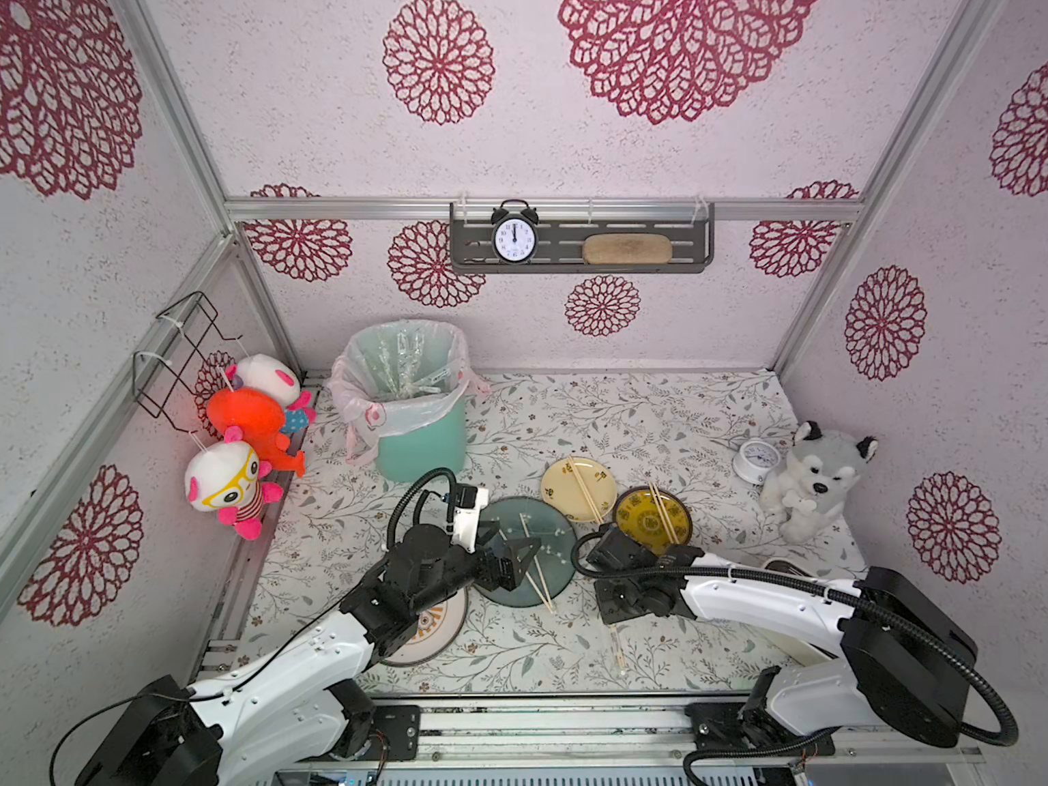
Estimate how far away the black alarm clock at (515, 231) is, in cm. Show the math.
Opposite edges: (515, 199), (515, 263)
Actual size ≈ 11.9 cm
Size in the image = 263 - 199 = 64 px
Focal length ≈ 510 px
Depth = focal length * actual size / size in the image = 510 * 11.9 / 64 = 94.8 cm
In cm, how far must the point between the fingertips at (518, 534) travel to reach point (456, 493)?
14.8
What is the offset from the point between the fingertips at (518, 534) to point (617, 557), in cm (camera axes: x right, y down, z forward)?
13.2, 0.6, -10.6
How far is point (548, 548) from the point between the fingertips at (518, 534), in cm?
17.5
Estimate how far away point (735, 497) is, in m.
1.026
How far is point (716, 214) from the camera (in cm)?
92.4
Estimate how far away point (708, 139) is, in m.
0.874
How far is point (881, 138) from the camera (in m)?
0.864
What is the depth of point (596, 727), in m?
0.774
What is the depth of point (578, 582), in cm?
90.1
